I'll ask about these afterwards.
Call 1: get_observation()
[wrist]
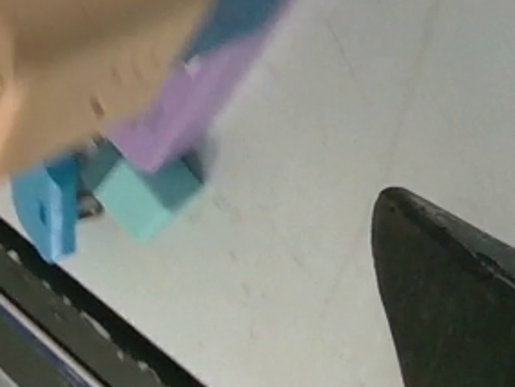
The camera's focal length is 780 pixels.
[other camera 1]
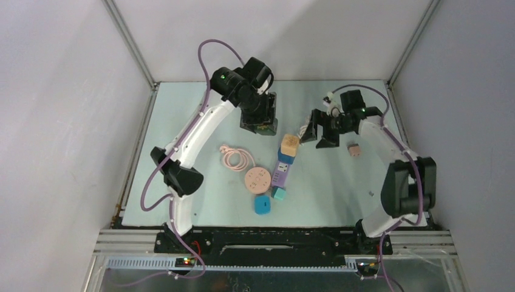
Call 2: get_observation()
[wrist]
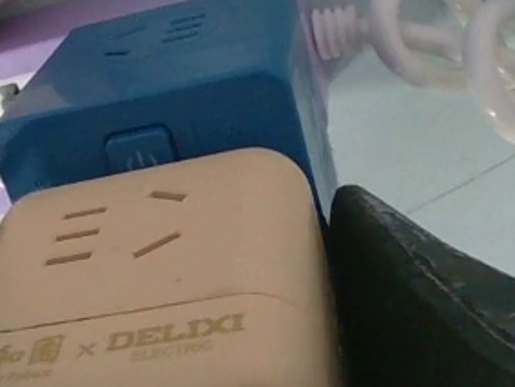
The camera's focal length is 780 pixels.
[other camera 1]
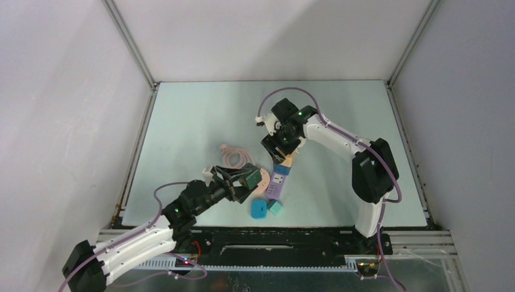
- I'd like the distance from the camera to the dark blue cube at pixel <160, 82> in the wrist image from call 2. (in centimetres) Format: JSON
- {"value_cm": 13.8}
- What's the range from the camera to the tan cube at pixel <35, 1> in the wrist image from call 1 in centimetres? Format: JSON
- {"value_cm": 14.1}
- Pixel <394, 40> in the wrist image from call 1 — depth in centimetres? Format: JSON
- {"value_cm": 26.9}
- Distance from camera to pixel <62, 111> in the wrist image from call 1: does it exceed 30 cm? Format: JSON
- {"value": false}
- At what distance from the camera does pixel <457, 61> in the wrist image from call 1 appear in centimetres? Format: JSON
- {"value_cm": 26.0}
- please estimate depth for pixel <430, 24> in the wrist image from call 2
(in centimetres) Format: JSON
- {"value_cm": 22.0}
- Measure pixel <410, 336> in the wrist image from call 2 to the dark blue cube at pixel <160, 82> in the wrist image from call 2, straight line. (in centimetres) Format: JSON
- {"value_cm": 6.3}
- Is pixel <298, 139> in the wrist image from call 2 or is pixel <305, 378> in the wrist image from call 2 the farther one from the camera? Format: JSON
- {"value": "pixel <298, 139> in the wrist image from call 2"}
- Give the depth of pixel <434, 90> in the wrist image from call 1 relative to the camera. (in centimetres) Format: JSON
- {"value_cm": 26.9}
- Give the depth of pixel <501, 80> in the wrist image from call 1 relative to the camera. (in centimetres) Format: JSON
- {"value_cm": 25.4}
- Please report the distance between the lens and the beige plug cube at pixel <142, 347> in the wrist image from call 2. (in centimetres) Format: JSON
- {"value_cm": 9.6}
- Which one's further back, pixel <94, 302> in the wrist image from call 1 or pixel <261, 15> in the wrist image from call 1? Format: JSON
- {"value": "pixel <94, 302> in the wrist image from call 1"}
